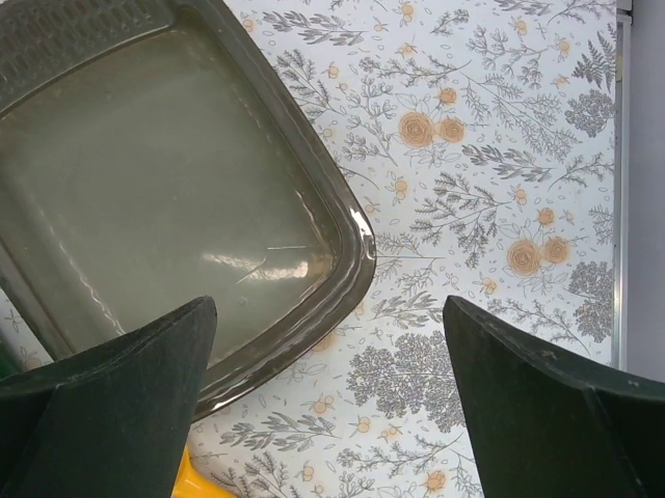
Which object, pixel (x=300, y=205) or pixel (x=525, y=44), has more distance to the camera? pixel (x=525, y=44)
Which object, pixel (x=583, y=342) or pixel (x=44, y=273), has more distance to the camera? pixel (x=583, y=342)
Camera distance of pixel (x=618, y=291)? 0.462 meters
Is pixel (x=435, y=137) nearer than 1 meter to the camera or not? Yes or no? yes
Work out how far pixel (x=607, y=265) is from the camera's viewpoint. 0.459 meters
